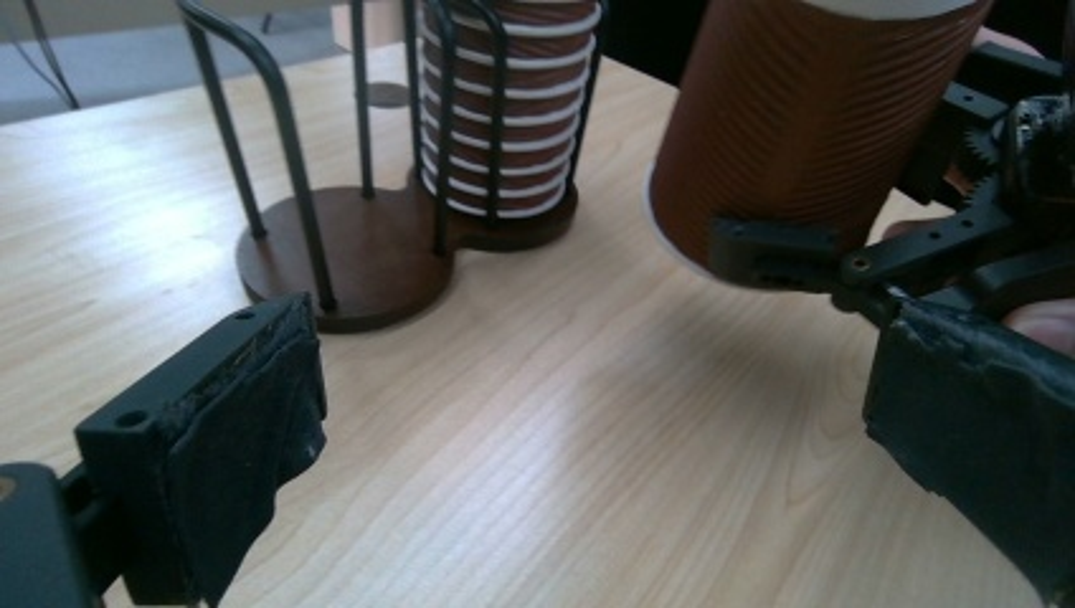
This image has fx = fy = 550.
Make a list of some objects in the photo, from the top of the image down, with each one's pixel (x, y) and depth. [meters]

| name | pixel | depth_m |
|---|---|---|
| stacked brown cups | [523, 171] | 0.289 |
| black wire cup holder | [368, 257] | 0.278 |

